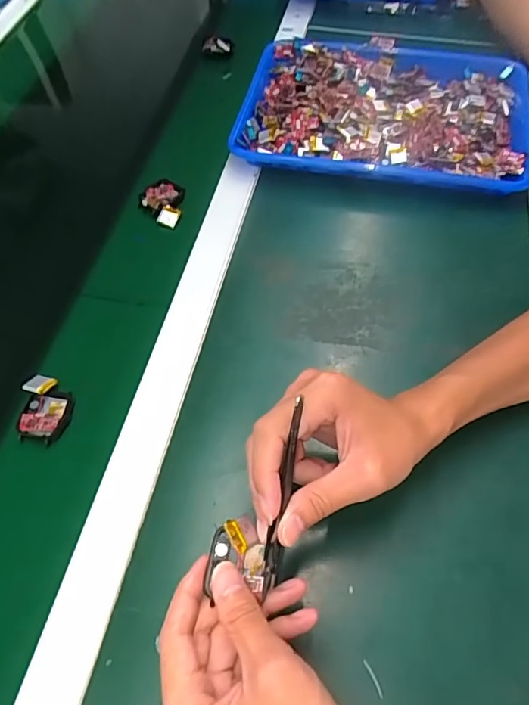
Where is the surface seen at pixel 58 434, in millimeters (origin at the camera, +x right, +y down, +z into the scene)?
(-166, 67, 411)

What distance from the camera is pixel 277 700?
23.0 cm

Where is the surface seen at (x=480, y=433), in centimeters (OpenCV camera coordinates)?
(16.6, 6.2, 37.4)

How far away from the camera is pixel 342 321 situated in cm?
46.2

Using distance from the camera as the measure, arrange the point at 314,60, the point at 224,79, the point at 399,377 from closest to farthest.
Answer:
the point at 399,377 < the point at 314,60 < the point at 224,79

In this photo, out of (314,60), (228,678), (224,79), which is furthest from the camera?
(224,79)

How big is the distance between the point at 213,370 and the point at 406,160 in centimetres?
31.2

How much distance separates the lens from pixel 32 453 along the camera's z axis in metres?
0.408

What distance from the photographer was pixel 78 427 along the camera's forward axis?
426 millimetres

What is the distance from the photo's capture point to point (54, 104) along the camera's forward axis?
2256 mm

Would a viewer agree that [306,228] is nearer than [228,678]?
No

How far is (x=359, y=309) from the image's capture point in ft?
1.532

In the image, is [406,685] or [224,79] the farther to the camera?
[224,79]

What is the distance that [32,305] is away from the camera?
4.656 feet

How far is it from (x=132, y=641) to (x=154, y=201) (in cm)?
42.0

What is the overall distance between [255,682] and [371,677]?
111 mm

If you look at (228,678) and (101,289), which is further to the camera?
(101,289)

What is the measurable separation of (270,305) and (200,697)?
0.321 metres

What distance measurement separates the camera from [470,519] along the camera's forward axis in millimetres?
354

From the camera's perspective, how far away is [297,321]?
0.464 meters

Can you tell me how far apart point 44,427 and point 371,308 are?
300 mm

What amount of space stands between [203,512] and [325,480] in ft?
0.391

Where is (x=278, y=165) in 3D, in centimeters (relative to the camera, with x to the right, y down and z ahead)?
(1.7, -20.4, 56.0)
